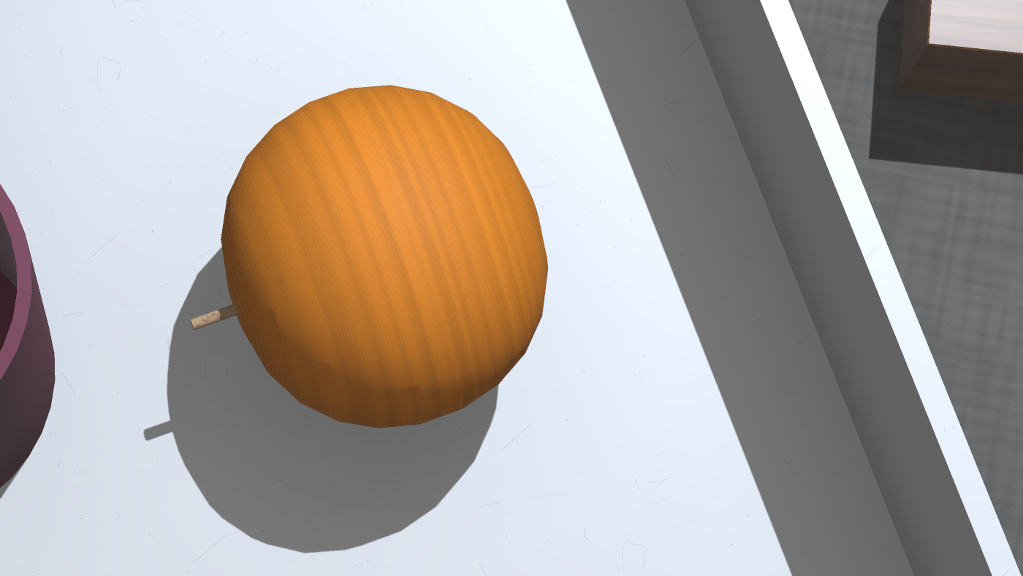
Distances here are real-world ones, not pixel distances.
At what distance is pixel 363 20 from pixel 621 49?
61mm

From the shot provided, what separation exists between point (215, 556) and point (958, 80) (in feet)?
0.669

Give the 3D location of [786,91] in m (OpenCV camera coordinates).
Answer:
(0.060, -0.043, 0.823)

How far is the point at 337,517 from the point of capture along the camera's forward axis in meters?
0.860

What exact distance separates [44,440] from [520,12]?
5.87 inches

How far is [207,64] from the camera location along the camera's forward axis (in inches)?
34.68

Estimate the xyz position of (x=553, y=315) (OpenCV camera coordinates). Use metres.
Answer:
(0.010, 0.006, 0.873)

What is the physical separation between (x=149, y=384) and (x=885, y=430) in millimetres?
167

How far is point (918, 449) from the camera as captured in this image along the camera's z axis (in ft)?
2.686

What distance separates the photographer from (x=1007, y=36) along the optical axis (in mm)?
858

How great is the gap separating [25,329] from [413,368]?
8.6 cm

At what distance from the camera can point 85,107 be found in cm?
87.7

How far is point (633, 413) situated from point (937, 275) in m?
0.079

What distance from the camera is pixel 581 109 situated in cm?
88.4

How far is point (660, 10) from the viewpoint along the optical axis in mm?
891

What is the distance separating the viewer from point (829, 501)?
2.849 feet

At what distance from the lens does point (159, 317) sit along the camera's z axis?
86.7cm

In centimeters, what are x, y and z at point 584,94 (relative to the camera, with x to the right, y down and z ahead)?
(1.7, -4.5, 88.5)
